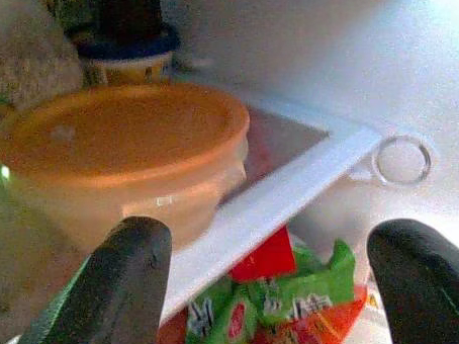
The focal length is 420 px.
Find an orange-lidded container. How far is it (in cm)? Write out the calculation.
Position in the image: (154, 172)
Opposite edges: (4, 171), (241, 163)
Apparent size = sqrt((241 - 4)^2 + (171 - 163)^2) = 237 px
Real size: about 10.9 cm
Depth = focal length * real size / apparent size = 420 * 10.9 / 237 = 19.3 cm
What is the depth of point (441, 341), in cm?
7.1
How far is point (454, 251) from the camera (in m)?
0.079
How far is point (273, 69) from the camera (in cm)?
38.9
